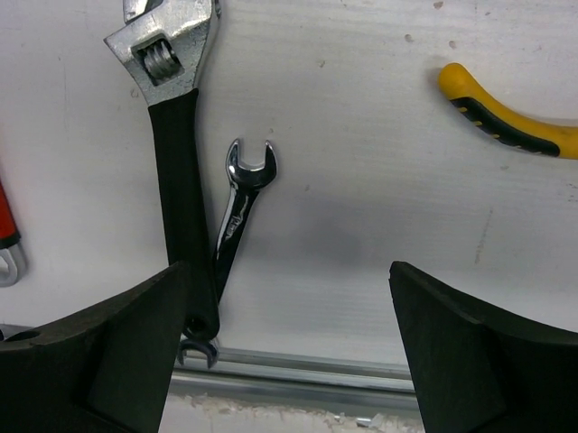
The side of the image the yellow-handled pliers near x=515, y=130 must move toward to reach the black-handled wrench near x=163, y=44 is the left.
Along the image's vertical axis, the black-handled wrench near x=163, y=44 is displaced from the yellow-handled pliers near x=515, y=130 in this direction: up.
